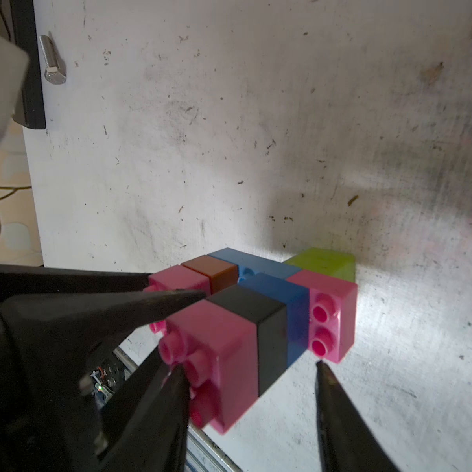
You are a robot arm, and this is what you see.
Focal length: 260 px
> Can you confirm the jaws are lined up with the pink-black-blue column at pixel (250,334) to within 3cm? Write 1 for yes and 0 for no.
1
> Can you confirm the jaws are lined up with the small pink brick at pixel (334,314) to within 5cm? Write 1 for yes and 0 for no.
1
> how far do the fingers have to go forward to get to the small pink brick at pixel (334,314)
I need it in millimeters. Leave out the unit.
31
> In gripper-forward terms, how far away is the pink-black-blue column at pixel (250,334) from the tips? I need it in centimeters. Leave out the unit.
0.8
